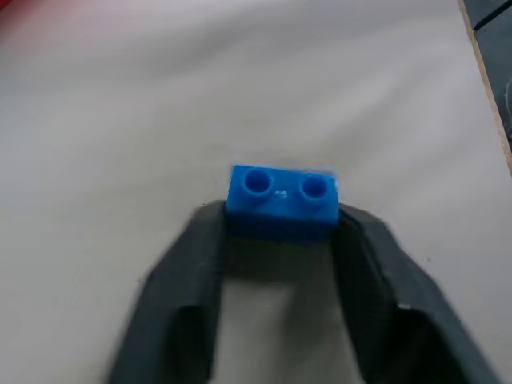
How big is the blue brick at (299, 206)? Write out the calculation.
Physical size: about 3.2 cm
Endpoints: (227, 199), (339, 211)
Apparent size = sqrt((339 - 227)^2 + (211 - 199)^2) = 113 px
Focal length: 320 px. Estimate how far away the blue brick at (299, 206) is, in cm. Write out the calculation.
Distance = focal length * physical size / apparent size = 320 * 3.2 / 113 = 9.1 cm
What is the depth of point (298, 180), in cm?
9.2
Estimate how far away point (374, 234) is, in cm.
7.8
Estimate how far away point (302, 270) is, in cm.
9.6
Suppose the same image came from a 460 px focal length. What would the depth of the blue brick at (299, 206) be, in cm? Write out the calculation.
Distance = focal length * physical size / apparent size = 460 * 3.2 / 113 = 13.0 cm
